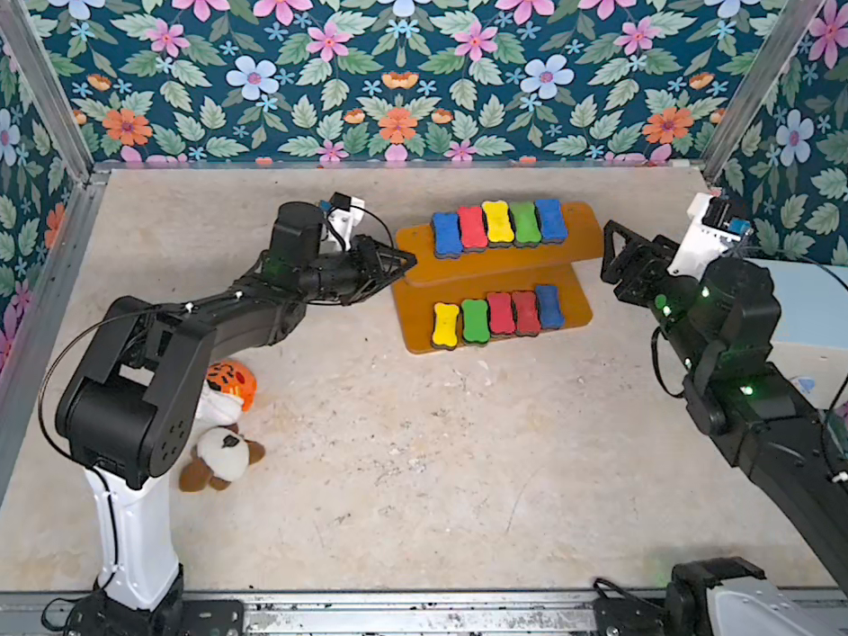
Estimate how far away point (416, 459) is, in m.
0.89
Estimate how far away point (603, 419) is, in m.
0.92
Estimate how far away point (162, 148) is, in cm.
124.5
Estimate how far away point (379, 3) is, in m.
1.02
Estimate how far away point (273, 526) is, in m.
0.84
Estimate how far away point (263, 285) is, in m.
0.78
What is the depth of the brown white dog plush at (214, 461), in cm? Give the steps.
Edges: (186, 489), (243, 433)
Real span: about 9.9 cm
Span in pixels = sqrt((243 - 186)^2 + (489 - 433)^2) = 80 px
Focal length: about 660 px
Distance from the camera = focal length * real span / span in pixels = 660 * 9.9 / 80 = 81.7 cm
